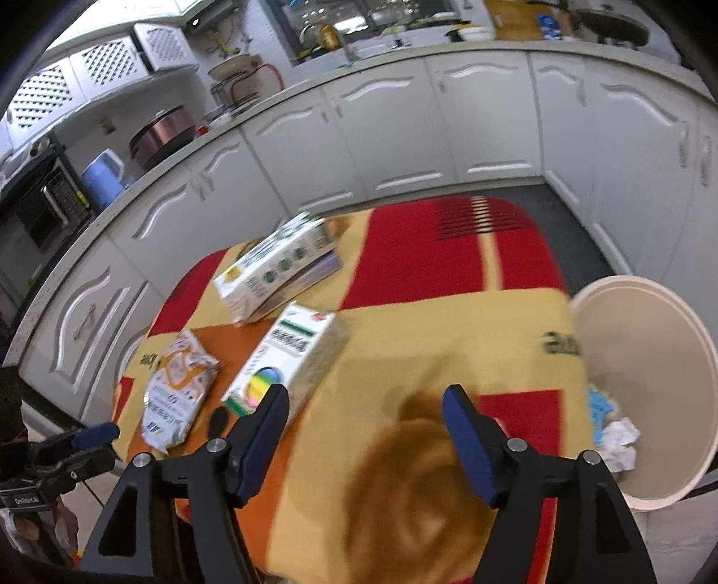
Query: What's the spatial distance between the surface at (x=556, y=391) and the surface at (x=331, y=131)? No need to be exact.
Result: Roughly 127 cm in a straight line.
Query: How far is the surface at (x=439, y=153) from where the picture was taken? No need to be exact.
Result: Close to 105 cm.
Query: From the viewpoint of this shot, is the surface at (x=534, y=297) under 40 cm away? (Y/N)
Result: Y.
